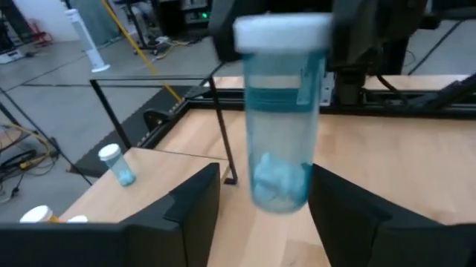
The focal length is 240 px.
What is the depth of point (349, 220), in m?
0.071
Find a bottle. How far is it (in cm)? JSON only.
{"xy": [109, 154], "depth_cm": 31.6}
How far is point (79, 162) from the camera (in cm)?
193.5
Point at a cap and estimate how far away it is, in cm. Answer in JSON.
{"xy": [268, 33], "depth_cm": 5.4}
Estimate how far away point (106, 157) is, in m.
0.315
